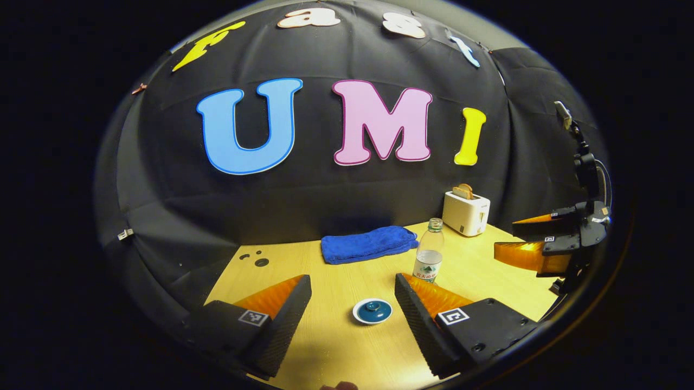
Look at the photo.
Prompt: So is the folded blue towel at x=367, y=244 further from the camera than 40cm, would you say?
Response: yep

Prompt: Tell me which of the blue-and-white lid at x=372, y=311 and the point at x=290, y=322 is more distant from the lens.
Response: the blue-and-white lid at x=372, y=311

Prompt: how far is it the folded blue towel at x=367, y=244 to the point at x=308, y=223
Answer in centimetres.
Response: about 23.2cm

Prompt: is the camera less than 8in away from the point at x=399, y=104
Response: nope

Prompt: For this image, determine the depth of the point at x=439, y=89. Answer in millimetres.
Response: about 461mm

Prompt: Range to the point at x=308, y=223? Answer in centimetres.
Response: about 61.1cm

